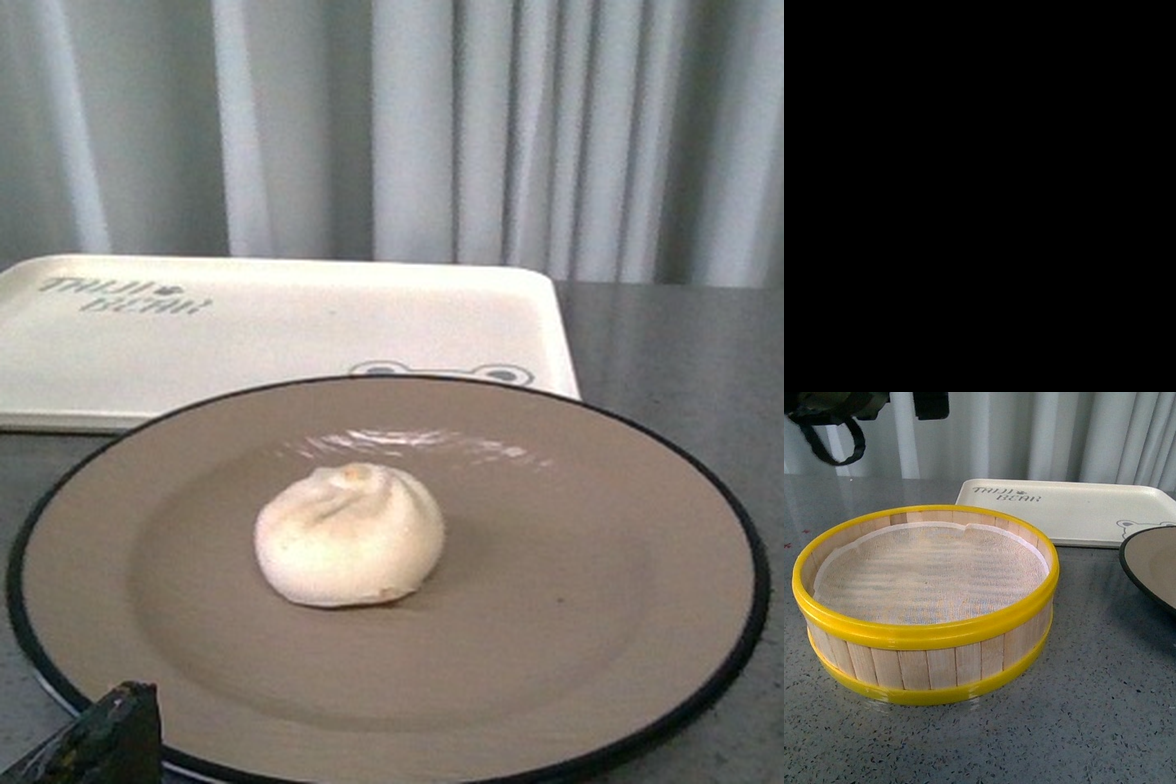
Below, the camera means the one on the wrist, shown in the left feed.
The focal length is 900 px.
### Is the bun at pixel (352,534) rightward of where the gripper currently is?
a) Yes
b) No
b

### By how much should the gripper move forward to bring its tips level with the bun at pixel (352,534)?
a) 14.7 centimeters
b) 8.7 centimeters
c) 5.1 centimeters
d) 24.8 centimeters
a

